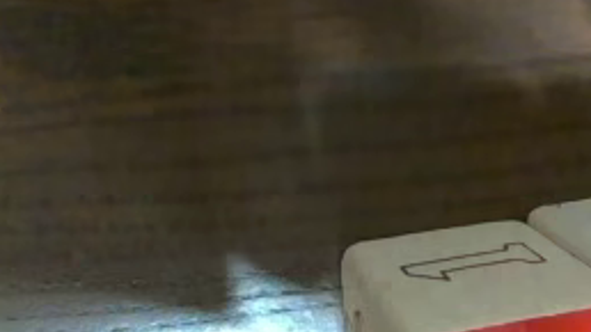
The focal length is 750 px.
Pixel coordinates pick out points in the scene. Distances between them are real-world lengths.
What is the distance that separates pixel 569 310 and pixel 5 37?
0.08 meters

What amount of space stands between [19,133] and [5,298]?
0.02 m

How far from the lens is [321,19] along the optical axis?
10.1cm

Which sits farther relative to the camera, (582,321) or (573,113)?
(573,113)

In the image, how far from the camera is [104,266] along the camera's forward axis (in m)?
0.10

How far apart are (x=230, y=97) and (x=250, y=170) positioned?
0.01 m

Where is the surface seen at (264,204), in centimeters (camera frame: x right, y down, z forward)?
(-0.4, 0.6, 10.7)

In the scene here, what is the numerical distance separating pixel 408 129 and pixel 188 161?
32 millimetres

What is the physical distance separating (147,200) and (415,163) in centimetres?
3.9

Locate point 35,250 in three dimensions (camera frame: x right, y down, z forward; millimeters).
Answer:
(-35, 12, 102)

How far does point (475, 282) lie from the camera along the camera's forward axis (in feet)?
0.31

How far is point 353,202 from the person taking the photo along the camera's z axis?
10.9cm

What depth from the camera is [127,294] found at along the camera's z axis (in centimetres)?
10.6

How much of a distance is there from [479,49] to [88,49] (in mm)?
54

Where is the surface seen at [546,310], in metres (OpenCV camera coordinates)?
(0.029, 0.017, 0.086)

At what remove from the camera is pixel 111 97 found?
0.10m

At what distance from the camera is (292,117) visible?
104 millimetres

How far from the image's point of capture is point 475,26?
0.11m

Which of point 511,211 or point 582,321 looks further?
point 511,211

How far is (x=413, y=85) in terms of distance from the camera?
0.349 feet
